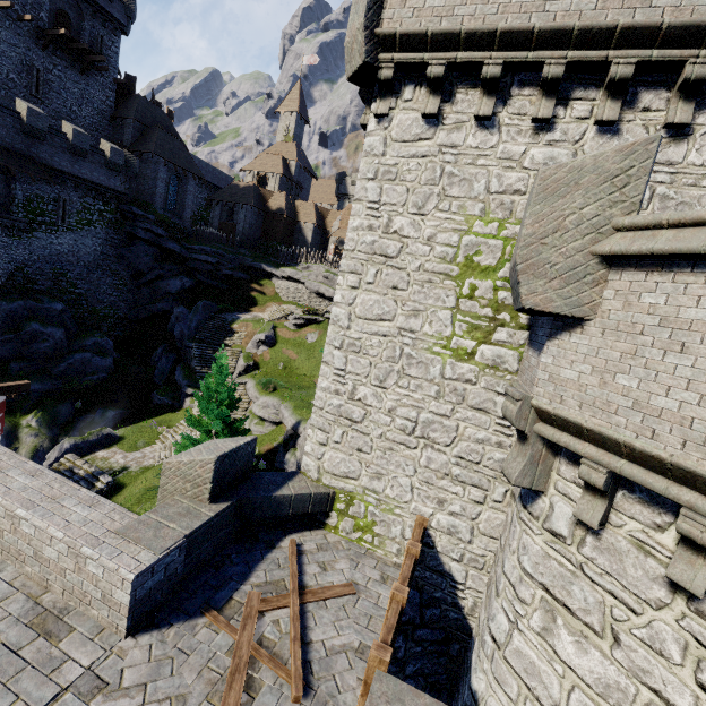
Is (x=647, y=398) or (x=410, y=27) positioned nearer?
(x=647, y=398)

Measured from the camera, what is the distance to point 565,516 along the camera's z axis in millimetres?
5128

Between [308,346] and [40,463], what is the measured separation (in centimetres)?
2020

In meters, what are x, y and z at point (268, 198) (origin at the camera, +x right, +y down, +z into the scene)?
(-11.45, -21.03, 49.12)

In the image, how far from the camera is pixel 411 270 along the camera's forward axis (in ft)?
24.2

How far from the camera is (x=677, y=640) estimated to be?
3.92 metres

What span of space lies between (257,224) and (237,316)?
55.1ft

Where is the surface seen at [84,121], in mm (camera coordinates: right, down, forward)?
(-25484, -21975, 34367)

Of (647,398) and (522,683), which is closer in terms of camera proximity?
(647,398)

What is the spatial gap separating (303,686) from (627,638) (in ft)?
13.8

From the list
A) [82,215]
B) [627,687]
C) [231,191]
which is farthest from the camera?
[231,191]

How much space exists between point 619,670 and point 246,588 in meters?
5.56

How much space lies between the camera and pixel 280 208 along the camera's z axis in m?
47.9

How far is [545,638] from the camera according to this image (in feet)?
17.0

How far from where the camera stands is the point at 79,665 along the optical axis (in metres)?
4.85

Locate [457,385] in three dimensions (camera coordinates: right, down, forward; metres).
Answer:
(2.10, 0.64, 7.24)

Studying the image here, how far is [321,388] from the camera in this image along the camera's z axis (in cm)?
838

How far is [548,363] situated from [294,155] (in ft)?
188

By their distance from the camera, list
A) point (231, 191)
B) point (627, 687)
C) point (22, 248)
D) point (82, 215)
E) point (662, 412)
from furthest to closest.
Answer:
1. point (231, 191)
2. point (82, 215)
3. point (22, 248)
4. point (627, 687)
5. point (662, 412)

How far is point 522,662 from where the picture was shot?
546 cm

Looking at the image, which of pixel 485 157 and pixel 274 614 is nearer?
pixel 274 614

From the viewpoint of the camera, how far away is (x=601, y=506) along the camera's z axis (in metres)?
4.60

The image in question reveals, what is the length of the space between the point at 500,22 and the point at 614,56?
195cm
